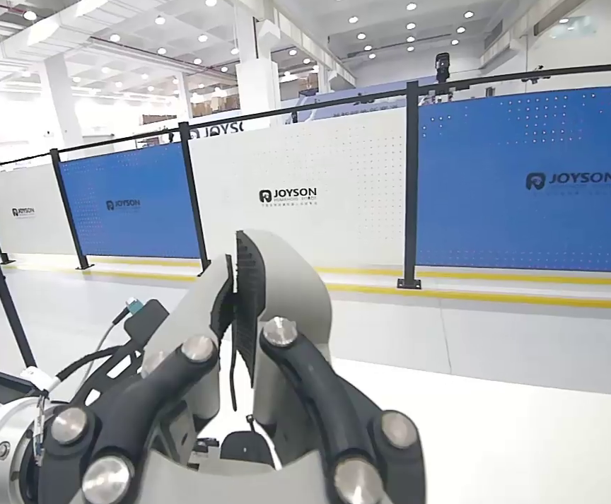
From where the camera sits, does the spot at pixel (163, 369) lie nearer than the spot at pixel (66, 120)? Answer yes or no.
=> Yes
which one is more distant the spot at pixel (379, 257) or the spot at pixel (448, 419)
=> The spot at pixel (379, 257)
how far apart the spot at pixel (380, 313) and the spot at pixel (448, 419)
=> Around 1.61 m
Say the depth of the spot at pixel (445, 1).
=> Around 5.78 m
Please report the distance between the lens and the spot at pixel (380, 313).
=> Around 2.08 m
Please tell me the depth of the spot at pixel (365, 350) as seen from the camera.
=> Around 1.78 m
